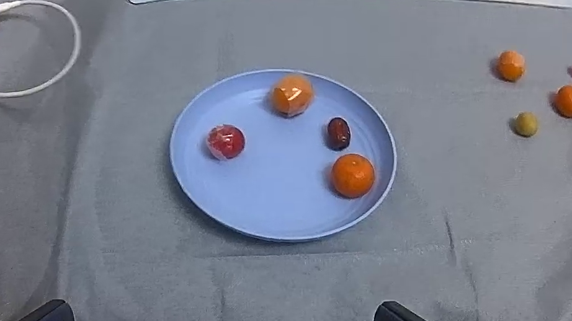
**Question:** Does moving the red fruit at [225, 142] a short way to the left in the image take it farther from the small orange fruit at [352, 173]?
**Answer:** yes

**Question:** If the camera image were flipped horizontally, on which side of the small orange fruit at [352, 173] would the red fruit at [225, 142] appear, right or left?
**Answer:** right

